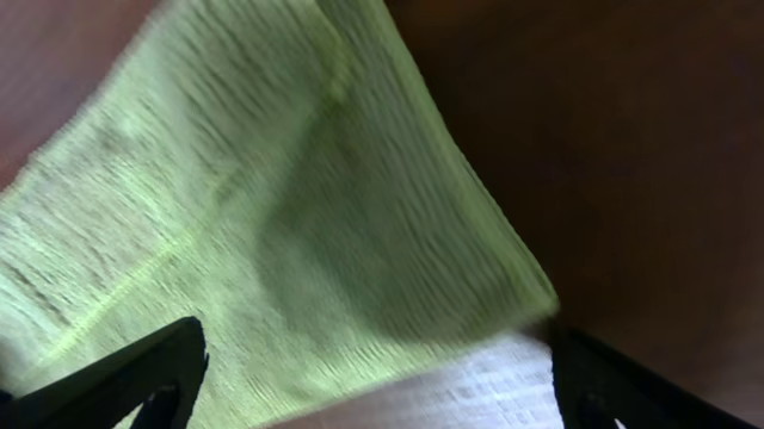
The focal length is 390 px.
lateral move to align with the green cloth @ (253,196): left by 3.9 cm
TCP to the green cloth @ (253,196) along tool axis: 4.1 cm
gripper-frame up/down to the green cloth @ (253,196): up by 2.6 cm
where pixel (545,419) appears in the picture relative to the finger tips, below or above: below
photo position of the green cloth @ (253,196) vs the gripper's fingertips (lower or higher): higher
